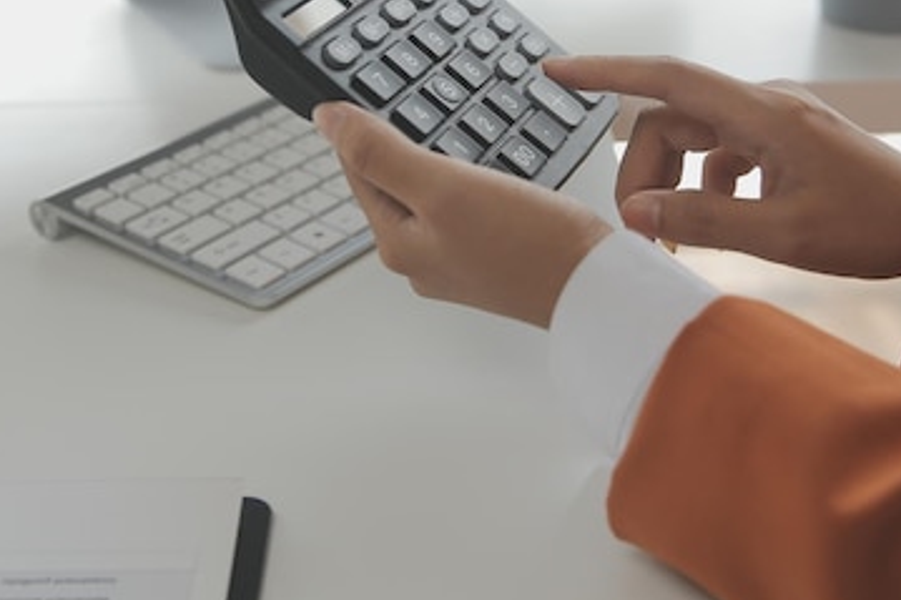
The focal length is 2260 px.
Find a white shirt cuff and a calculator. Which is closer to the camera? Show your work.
White shirt cuff: pixel (621, 330), depth ≈ 83.1 cm
Calculator: pixel (387, 18), depth ≈ 96.3 cm
Depths: 83.1 < 96.3
Closer to the camera: white shirt cuff
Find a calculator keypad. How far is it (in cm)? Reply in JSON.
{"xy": [460, 71], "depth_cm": 95.9}
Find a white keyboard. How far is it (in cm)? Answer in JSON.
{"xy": [224, 207], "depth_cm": 102.1}
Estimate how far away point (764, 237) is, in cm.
93.6
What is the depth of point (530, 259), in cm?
86.1
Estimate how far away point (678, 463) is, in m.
0.801
